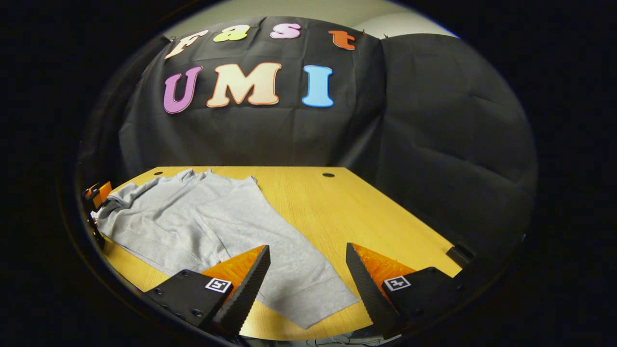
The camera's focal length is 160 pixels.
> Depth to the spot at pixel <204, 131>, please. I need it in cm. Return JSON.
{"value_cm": 65.4}
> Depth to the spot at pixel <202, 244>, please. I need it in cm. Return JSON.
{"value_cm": 20.6}
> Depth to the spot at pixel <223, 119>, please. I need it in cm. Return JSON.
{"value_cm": 65.7}
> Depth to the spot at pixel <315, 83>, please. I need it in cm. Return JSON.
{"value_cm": 68.8}
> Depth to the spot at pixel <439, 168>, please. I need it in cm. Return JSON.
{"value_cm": 51.0}
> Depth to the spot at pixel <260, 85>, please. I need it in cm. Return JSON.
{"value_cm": 63.5}
